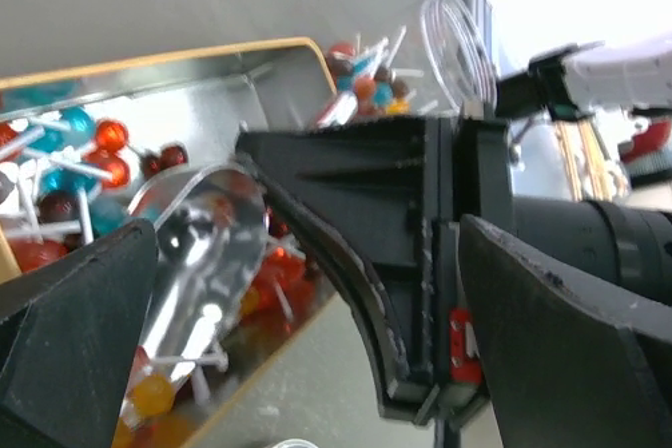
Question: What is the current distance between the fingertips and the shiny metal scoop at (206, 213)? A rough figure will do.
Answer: about 0.07 m

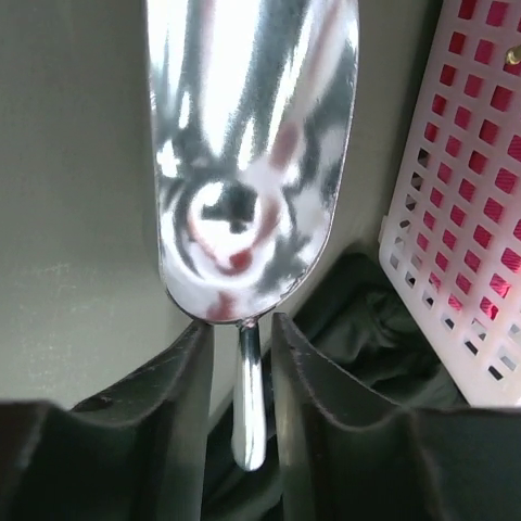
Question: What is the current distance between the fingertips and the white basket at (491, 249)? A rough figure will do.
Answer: about 0.09 m

